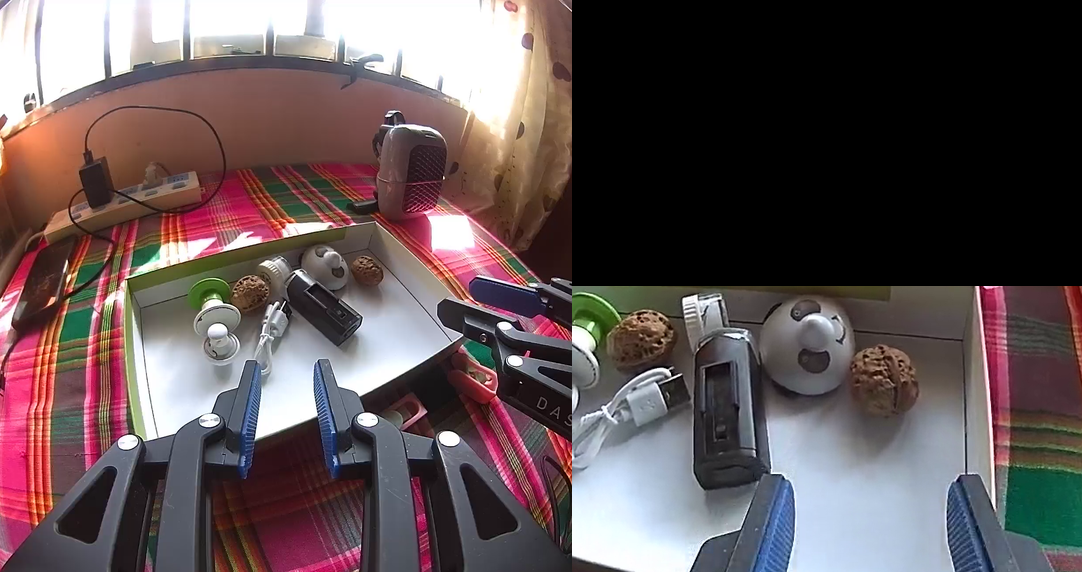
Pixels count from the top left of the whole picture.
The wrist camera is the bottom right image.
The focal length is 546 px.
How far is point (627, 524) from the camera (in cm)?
18.1
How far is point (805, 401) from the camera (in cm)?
22.6
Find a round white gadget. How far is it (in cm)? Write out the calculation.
Position in the image: (806, 344)
Edge pixels: (799, 297), (815, 397)
Size in pixels = sqrt((815 - 799)**2 + (397 - 297)**2) = 101 px
True size ~ 4.4 cm
Depth = focal length * true size / size in pixels = 546 * 4.4 / 101 = 23.8 cm
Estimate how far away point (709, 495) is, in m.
0.192
